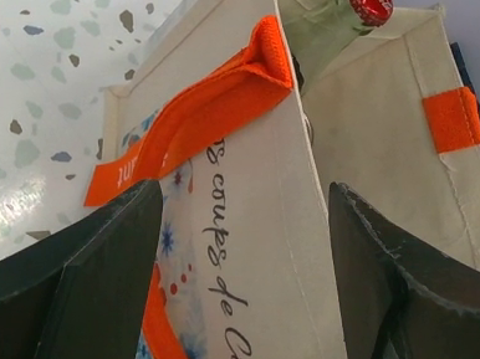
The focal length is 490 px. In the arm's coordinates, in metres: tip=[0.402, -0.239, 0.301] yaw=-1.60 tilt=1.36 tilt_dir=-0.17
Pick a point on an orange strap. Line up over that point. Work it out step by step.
Orange strap: pixel (452, 112)
Where the gripper would land: (46, 290)
Offset right in the image ~ 0.178 m
Offset up in the image ~ 0.093 m
Image right, in the arm's axes = (cos(yaw), sin(yaw)) = (cos(-1.60), sin(-1.60)) = (-0.029, -1.000)
Image up, in the arm's axes = (-sin(yaw), cos(yaw)) = (1.000, -0.029)
Move = offset right * image right + offset up * image up = 0.178 * (-0.029, -1.000) + 0.093 * (1.000, -0.029) = (0.088, -0.181) m
Goal = tip + move = (0.402, -0.239) + (0.088, -0.181) = (0.490, -0.420) m
Length of the move = sqrt(0.088**2 + (-0.181)**2) = 0.201 m
Lined up before moving (within 0.02 m)? 0.201 >= 0.02, so no
